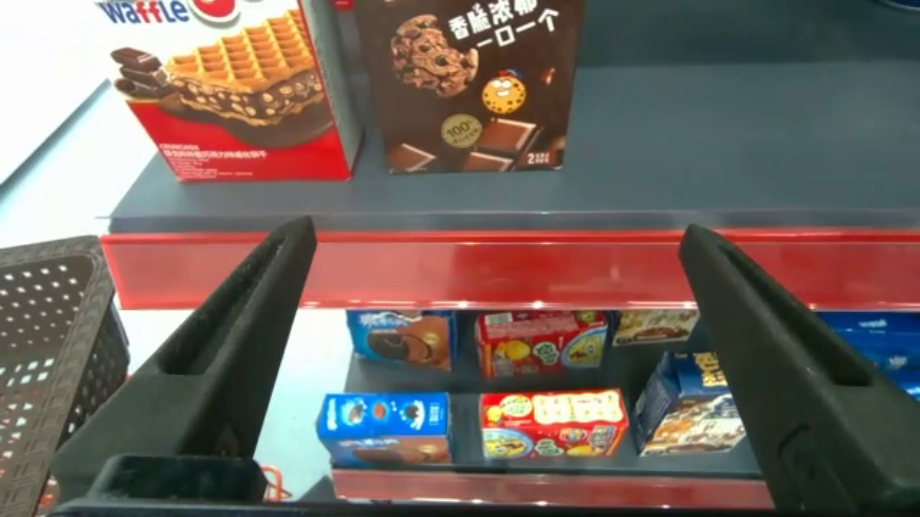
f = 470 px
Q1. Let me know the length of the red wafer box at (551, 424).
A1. 5.4 inches

